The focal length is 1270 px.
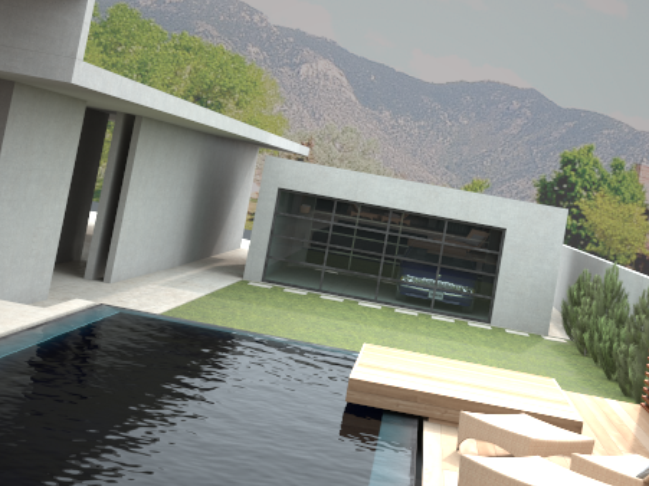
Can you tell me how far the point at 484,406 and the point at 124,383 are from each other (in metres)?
3.00

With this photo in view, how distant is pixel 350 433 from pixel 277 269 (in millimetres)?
18728

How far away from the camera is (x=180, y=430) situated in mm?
9054

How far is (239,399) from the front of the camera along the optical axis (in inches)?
418

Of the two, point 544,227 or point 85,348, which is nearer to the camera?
point 85,348

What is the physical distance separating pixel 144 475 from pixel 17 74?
641 centimetres

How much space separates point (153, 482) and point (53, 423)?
131 cm

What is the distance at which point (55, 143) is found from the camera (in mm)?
17777

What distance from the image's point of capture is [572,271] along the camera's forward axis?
3411 centimetres

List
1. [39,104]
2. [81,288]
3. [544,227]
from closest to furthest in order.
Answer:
[39,104]
[81,288]
[544,227]

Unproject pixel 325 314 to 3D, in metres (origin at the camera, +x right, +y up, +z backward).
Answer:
(0.03, -1.31, -24.32)

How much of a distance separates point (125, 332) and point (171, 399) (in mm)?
3082

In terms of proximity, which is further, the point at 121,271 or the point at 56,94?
the point at 121,271

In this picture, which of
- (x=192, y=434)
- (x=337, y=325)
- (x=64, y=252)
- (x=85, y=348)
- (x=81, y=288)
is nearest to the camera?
(x=192, y=434)

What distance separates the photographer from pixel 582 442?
9.76 metres

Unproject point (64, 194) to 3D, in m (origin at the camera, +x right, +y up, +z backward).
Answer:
(-3.79, 0.72, -18.75)

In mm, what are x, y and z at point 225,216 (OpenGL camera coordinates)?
(-2641, 731, -34234)

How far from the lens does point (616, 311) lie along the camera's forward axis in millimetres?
21744

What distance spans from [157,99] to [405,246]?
41.0 feet

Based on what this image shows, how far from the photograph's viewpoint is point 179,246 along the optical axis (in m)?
28.5

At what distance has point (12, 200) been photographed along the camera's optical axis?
649 inches

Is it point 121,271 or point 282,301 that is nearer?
point 121,271

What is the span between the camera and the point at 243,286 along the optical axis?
26.9 m
